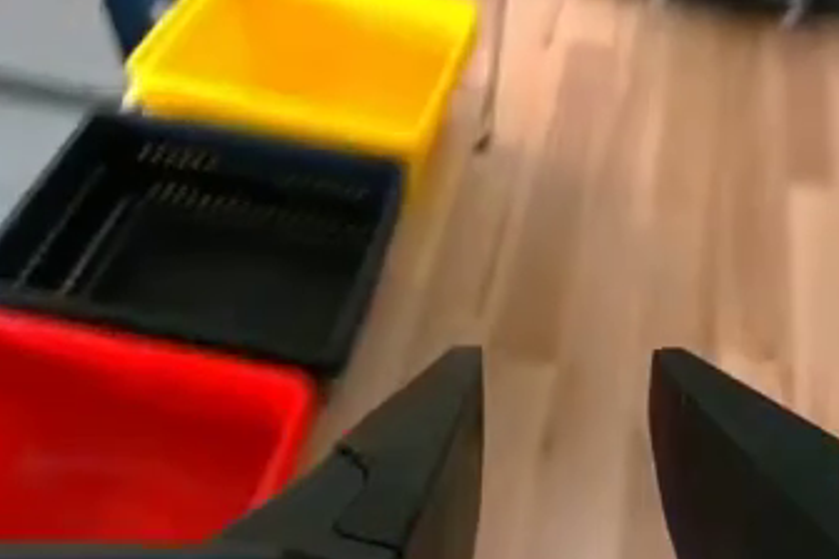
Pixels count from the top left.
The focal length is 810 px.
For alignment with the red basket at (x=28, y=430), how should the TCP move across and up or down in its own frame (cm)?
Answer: Left by 21.9cm / down by 13.8cm.
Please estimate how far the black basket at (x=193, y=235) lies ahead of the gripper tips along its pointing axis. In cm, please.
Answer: ~33.1cm.
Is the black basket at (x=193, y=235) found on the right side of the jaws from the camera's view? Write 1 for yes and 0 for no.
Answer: 0
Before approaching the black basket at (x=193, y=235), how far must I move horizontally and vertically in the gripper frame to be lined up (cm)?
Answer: Left by 18.8cm / down by 9.3cm.
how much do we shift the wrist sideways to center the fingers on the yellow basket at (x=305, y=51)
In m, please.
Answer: Left by 0.135m.
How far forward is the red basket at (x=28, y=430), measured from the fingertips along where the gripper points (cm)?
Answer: ~20.3cm.
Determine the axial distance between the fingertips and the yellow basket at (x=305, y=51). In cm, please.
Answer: ~40.7cm.
